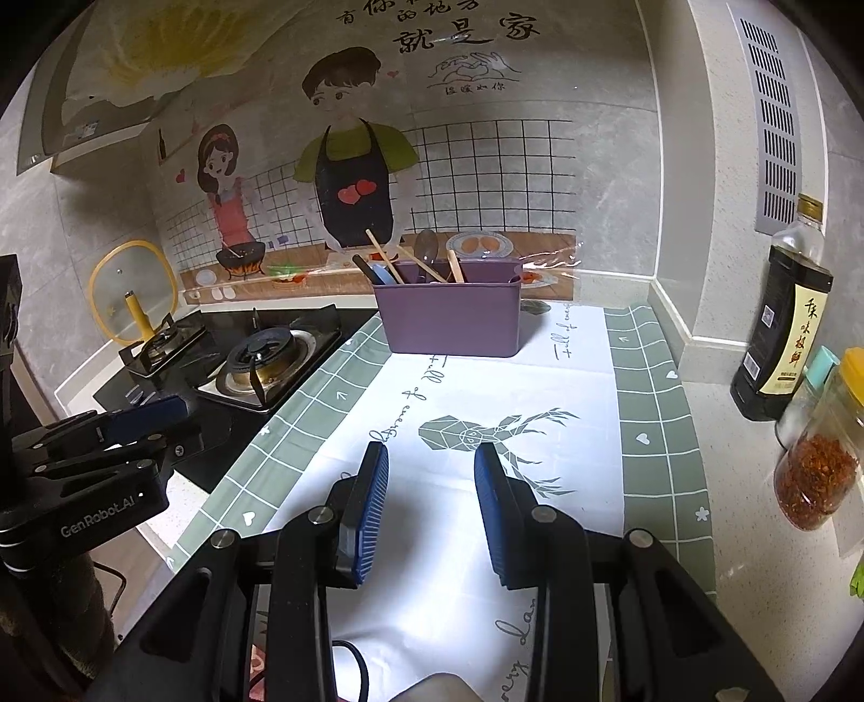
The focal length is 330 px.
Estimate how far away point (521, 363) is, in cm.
41.1
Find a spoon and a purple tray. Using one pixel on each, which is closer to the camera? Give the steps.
Spoon: at (427, 240), depth ≈ 57.1 cm
Purple tray: at (472, 318), depth ≈ 40.4 cm
Depths: 40.4 < 57.1
Closer to the camera: purple tray
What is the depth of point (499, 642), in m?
0.160
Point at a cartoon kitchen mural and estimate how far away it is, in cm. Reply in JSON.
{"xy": [346, 167], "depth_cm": 52.7}
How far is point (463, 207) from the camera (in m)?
0.515
